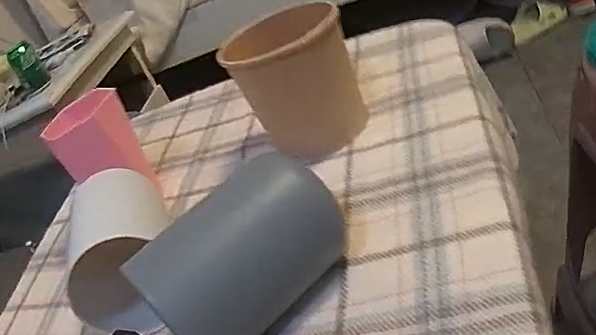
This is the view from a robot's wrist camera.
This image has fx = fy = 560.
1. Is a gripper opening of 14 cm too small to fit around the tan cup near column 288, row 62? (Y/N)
N
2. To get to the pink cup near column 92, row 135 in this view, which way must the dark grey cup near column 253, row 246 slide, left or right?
left
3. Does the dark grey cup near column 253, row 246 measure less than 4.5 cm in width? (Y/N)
N
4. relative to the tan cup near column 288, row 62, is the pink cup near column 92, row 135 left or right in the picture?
left
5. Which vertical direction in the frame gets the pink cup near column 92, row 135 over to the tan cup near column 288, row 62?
up
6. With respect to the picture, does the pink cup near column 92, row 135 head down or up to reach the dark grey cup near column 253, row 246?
down
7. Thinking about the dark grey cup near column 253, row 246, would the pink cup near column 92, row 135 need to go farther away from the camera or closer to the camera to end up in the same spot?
closer
